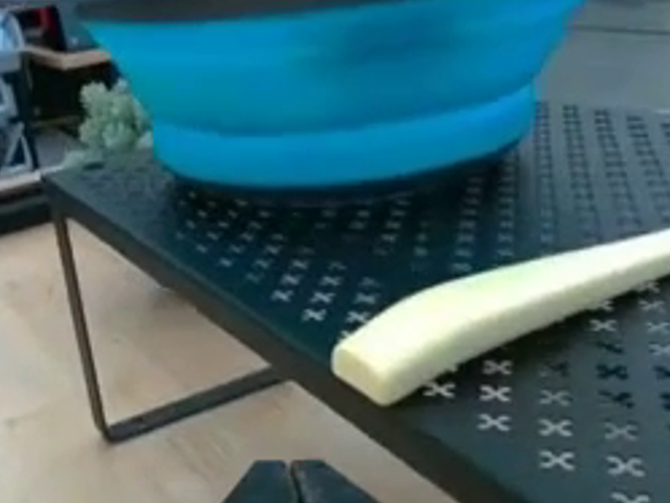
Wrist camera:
(1) I want to know how far point x=1, y=474 is from the camera. Roughly is fine.
Solution: 40cm
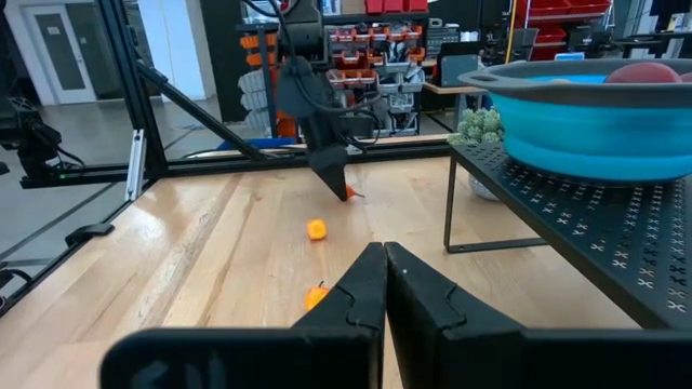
(2) I want to know how far point x=291, y=311 is from the camera. Roughly is fine.
Solution: 36cm
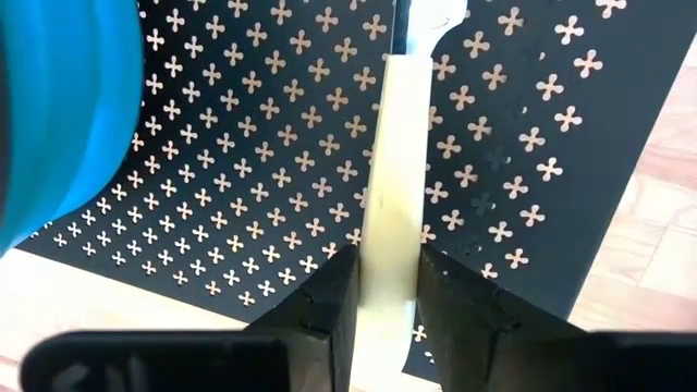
(3) I want to know how far point x=582, y=100 is from the camera. Roughly is fine.
Solution: 11cm
